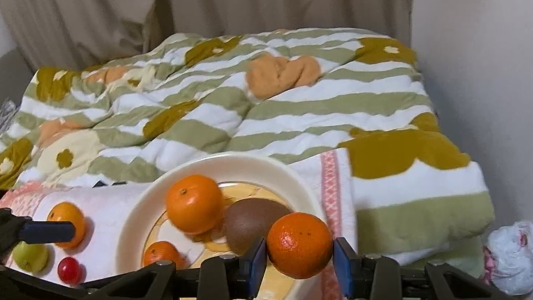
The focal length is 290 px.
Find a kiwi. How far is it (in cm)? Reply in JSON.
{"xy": [251, 226], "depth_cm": 22.9}
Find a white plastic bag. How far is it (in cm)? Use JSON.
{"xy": [514, 257], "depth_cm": 45.8}
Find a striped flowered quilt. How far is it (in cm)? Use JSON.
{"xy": [255, 110], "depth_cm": 75.0}
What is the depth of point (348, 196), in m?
0.292
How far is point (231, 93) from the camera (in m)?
0.727
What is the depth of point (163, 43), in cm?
115.1
